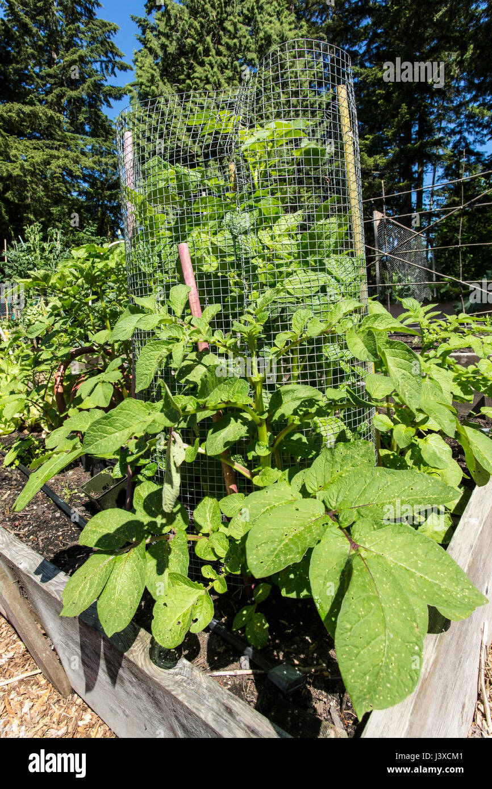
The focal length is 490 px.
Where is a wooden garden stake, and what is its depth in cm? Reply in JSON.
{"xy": [129, 222], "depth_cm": 110.9}
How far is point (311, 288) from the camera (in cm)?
91.7
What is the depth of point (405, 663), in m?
0.44
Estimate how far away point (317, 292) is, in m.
0.94
